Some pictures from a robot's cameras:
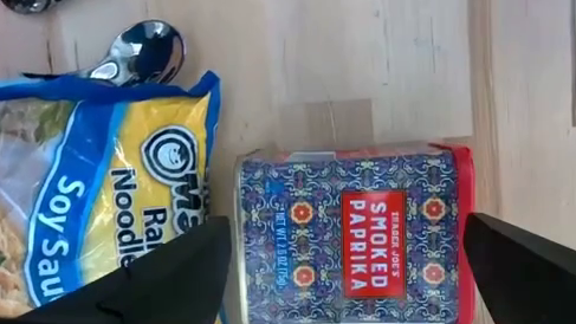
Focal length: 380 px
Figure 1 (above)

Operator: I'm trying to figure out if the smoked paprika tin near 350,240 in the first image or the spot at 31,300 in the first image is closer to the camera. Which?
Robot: The smoked paprika tin near 350,240 in the first image
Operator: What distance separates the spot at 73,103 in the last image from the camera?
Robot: Approx. 15.3 cm
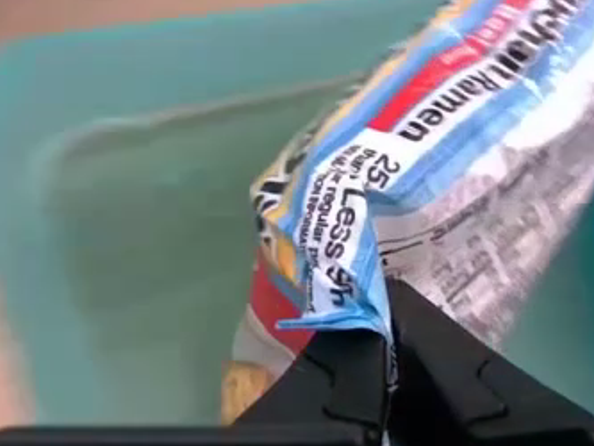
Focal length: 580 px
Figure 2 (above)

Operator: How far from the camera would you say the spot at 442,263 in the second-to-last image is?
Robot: Approx. 11.9 cm
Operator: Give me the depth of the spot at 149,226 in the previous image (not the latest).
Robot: Approx. 15.1 cm
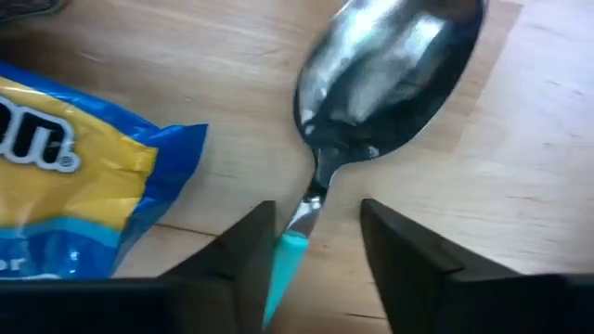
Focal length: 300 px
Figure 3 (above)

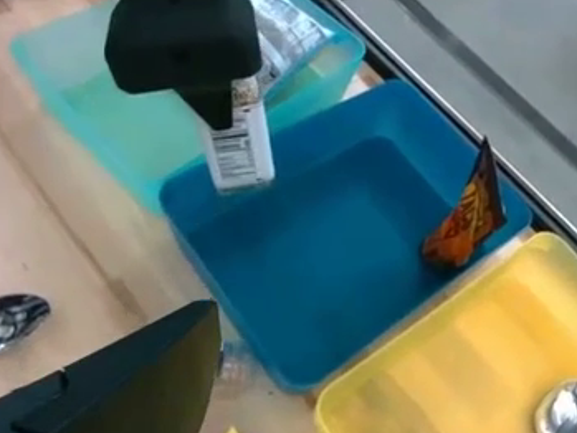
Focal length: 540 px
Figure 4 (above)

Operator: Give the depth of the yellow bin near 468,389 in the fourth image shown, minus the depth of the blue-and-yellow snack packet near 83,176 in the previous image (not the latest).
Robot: 33.9 cm
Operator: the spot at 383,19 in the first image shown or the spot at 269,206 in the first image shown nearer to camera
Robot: The spot at 269,206 in the first image shown
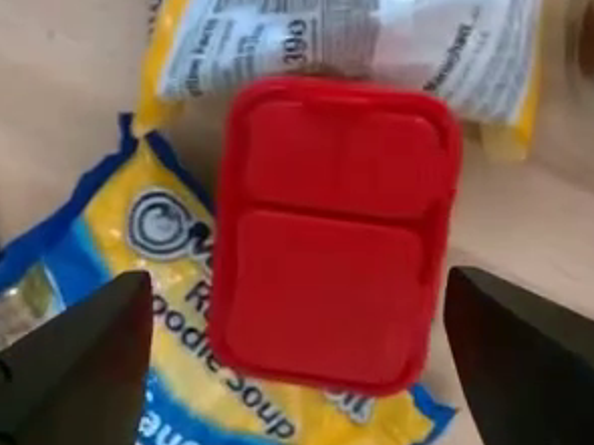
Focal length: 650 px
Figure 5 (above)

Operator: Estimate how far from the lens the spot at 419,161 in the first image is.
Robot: Approx. 12.1 cm
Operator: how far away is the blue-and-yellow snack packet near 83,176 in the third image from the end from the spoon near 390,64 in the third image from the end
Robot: Approx. 8.6 cm
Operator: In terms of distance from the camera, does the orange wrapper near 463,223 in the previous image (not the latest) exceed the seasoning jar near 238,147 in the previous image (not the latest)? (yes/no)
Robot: Yes
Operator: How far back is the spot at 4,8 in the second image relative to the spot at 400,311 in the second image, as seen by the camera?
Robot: Approx. 7.1 cm
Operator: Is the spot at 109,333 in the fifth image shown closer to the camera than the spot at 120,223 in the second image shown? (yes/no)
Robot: Yes
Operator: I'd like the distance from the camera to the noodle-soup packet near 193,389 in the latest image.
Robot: Approx. 19.2 cm
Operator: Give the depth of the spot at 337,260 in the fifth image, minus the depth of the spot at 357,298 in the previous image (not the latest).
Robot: -31.6 cm
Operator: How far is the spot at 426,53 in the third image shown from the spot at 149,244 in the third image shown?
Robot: Approx. 11.8 cm
